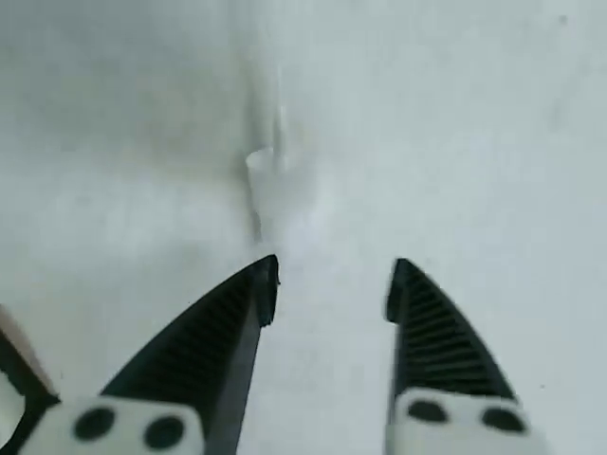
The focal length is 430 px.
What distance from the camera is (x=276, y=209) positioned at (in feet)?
0.557

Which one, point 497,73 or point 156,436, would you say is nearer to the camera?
point 156,436

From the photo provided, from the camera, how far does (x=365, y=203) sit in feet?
0.564

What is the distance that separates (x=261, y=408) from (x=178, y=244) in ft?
0.301

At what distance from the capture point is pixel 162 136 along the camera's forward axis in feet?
0.500

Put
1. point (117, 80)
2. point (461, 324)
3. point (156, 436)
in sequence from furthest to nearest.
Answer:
point (117, 80) → point (461, 324) → point (156, 436)

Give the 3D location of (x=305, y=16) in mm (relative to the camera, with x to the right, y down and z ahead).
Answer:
(-2, -72, 146)

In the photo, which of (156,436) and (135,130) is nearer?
(156,436)

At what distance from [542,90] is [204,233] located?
0.145 meters

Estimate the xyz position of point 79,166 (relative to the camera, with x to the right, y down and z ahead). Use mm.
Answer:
(-82, -22, 152)

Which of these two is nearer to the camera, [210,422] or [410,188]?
[210,422]

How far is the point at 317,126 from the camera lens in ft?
0.520

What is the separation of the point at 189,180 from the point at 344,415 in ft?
0.455

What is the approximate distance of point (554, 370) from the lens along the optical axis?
224mm

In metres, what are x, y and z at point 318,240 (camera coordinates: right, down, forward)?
(0.003, 0.005, 0.177)

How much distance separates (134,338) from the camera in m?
0.180

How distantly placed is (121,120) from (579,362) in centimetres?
24.5

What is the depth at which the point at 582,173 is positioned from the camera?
186 millimetres

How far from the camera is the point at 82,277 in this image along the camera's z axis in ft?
0.552

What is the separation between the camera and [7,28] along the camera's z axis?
13.2 cm

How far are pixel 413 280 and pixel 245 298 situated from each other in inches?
1.88

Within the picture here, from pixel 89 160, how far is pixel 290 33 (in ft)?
0.273

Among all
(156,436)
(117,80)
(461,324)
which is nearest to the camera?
(156,436)
